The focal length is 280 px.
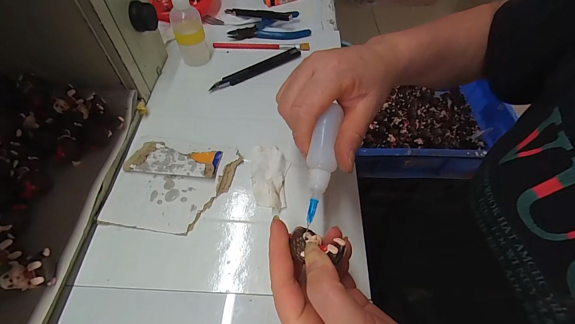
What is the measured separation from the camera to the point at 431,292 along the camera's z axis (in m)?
0.268

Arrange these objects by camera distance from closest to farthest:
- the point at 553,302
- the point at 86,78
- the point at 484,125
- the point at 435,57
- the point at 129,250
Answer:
1. the point at 553,302
2. the point at 129,250
3. the point at 435,57
4. the point at 86,78
5. the point at 484,125

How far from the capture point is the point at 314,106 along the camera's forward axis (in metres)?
0.198

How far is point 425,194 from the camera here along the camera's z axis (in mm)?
806

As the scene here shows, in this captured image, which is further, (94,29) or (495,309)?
(94,29)

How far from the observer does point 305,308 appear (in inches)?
7.26

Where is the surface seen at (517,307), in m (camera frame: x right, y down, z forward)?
(0.157, 0.099, 0.190)

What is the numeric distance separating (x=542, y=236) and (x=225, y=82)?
0.347 meters

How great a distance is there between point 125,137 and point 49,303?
0.538ft

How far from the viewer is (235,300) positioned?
0.230 m

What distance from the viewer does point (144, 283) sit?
23.6 cm

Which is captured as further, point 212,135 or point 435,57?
point 212,135

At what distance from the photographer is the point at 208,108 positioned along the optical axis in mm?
351

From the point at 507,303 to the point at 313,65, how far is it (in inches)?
8.73

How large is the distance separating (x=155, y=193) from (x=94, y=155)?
0.076 metres

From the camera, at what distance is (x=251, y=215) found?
0.891 ft

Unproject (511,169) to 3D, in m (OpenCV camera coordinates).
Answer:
(0.161, 0.005, 0.200)

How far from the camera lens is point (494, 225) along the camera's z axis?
203 millimetres

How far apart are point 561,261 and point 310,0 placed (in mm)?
520

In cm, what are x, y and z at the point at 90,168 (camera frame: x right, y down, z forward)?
(-20.1, 0.7, 28.4)

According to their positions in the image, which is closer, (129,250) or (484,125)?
(129,250)

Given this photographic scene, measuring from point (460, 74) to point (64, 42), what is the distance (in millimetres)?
427

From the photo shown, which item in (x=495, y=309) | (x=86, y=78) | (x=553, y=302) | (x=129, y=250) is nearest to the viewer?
(x=553, y=302)
